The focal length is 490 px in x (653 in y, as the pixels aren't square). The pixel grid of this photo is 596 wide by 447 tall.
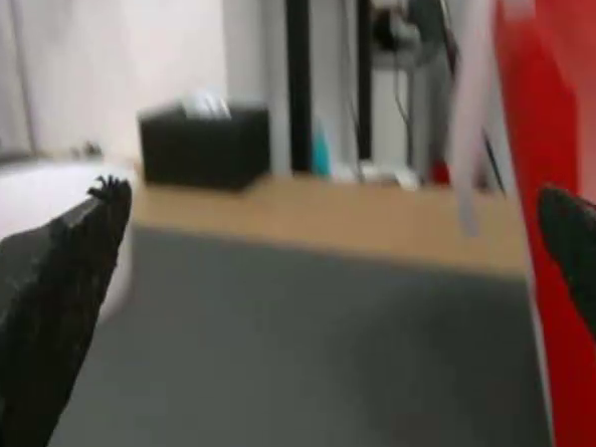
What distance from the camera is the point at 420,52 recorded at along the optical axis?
2.165m

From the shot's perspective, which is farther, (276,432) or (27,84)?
(27,84)

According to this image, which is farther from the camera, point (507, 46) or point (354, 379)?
point (354, 379)

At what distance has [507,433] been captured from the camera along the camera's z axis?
1.213ft

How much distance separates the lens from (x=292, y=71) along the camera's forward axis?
1009 mm

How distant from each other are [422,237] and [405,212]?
82mm

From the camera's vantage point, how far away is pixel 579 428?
0.254 meters

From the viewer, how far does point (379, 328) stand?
1.594 feet

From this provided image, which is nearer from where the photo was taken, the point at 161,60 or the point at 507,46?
the point at 507,46

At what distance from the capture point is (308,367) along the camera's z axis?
1.454 feet

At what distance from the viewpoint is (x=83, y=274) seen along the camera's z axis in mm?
102

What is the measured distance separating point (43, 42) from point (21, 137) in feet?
0.572

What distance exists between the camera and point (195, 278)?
0.588 m

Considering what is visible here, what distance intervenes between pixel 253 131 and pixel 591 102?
2.203 ft

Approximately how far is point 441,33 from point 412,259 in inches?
96.30

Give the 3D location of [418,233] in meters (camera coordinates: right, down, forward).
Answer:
(0.163, 0.009, 0.662)

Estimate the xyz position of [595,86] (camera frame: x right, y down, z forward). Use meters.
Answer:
(0.129, -0.045, 0.210)
